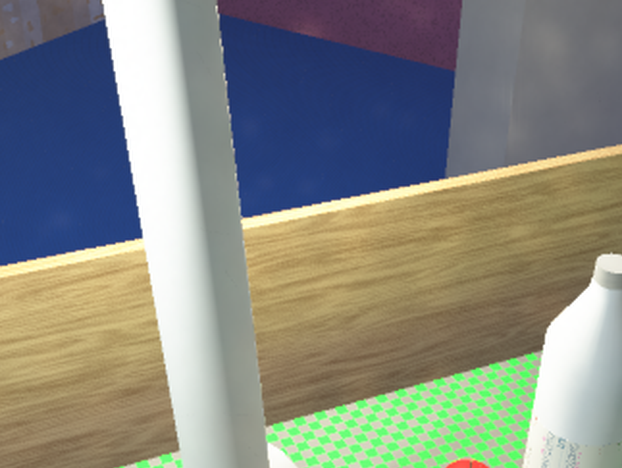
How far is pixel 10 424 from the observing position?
1082 mm

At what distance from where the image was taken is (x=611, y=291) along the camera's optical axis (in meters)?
0.803

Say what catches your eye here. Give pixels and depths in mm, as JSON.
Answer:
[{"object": "bottle", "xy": [584, 416], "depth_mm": 834}]

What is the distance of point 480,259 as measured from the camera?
4.086ft

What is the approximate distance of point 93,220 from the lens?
2.915 metres

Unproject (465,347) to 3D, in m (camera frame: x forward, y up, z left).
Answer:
(1.311, -0.148, -0.201)

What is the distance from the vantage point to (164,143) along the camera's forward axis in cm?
66.6

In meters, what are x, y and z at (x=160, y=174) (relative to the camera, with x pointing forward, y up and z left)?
(0.677, 0.039, 0.099)

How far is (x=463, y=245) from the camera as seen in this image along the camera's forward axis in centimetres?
122.3

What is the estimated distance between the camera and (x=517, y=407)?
112.8 cm

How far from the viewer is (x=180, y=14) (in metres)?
0.631
